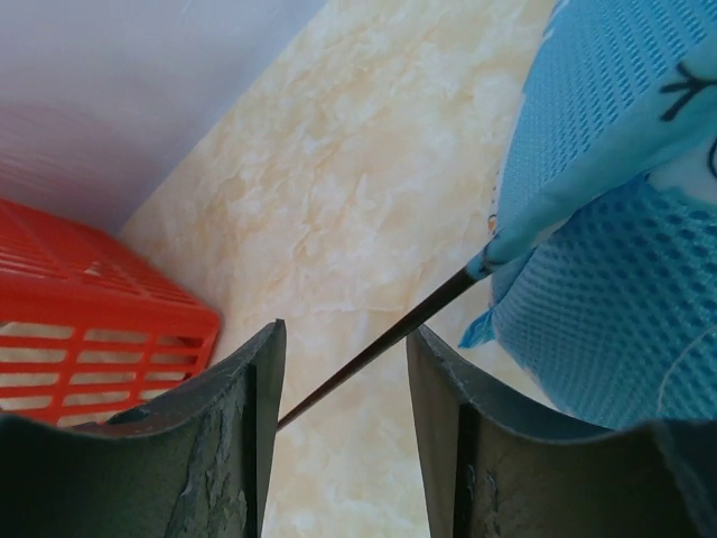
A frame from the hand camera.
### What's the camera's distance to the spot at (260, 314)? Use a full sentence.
Looking through the camera, the spot at (260, 314) is about 336 millimeters away.

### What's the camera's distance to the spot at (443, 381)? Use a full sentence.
Looking through the camera, the spot at (443, 381) is about 95 millimeters away.

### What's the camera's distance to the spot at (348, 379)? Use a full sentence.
Looking through the camera, the spot at (348, 379) is about 279 millimeters away.

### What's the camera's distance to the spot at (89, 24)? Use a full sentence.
Looking through the camera, the spot at (89, 24) is about 311 millimeters away.

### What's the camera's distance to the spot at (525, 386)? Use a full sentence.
Looking through the camera, the spot at (525, 386) is about 215 millimeters away.

